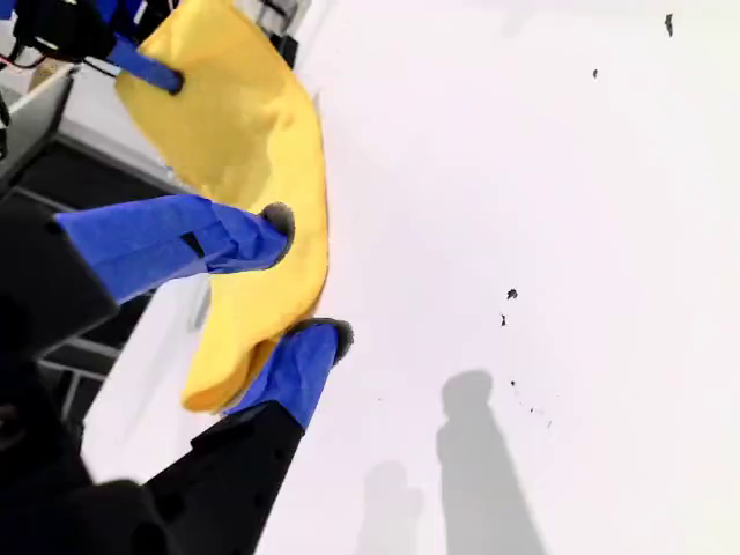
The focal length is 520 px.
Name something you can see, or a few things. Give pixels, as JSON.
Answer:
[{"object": "towel", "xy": [249, 127]}]

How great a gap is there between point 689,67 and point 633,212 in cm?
4.2

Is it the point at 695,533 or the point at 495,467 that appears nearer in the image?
the point at 695,533

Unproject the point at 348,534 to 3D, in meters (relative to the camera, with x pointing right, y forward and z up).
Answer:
(-0.009, 0.184, -0.091)

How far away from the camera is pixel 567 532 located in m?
0.122

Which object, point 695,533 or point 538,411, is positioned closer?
point 695,533

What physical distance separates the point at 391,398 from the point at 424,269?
52 millimetres

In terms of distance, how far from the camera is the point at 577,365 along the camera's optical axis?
0.449ft

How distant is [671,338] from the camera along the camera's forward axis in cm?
12.0

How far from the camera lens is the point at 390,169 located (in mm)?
268

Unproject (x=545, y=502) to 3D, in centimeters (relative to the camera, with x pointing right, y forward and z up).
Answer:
(4.2, 12.9, -5.6)

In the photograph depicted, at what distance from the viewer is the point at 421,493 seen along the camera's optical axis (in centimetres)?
16.4

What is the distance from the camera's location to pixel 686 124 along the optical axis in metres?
0.136

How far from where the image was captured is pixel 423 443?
0.171m

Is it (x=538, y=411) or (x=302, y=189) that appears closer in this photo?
(x=538, y=411)

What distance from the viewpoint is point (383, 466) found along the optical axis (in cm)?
18.3

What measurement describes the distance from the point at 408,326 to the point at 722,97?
121 millimetres

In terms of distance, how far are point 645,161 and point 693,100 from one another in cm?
1.8
